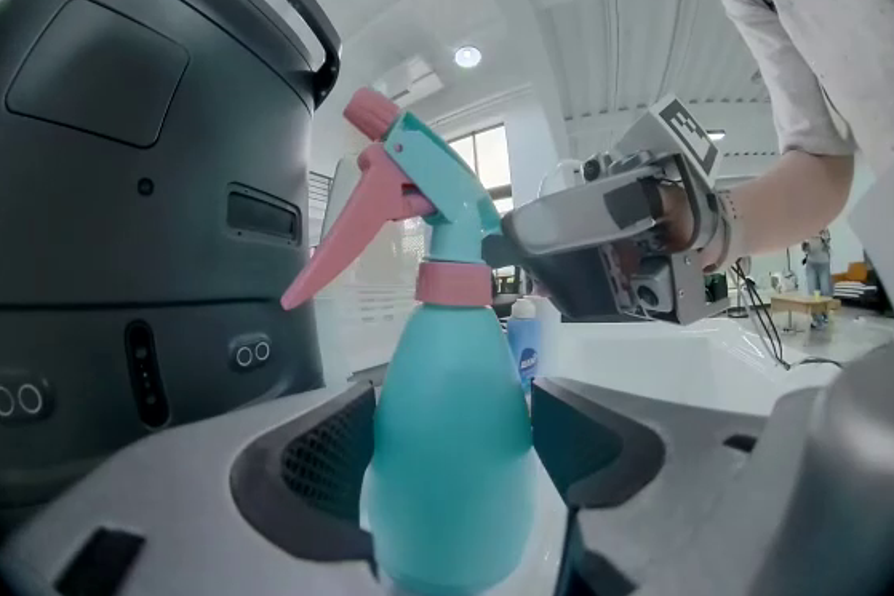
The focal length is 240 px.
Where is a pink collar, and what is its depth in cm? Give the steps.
Location: (453, 283)
Edge pixels: (418, 282), (491, 285)
Size in the image = sqrt((491 - 418)^2 + (285 - 282)^2) = 73 px
Actual size: about 2.7 cm
Distance from the camera = focal length * actual size / size in the image = 240 * 2.7 / 73 = 8.9 cm
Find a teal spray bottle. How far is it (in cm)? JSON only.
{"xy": [453, 452], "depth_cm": 6.4}
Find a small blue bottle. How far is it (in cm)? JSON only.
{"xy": [525, 341], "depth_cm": 26.1}
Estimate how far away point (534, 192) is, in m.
4.500
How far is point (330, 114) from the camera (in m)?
4.829
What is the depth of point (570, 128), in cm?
270.8
